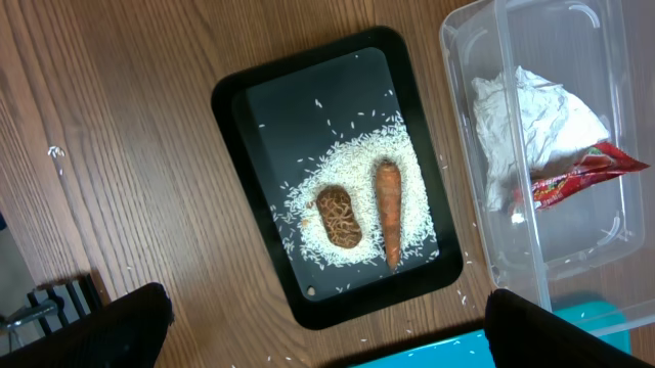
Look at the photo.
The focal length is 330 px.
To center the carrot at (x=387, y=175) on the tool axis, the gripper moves 59 millimeters to the right and 66 millimeters down.
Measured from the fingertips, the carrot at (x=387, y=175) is 251 millimeters away.
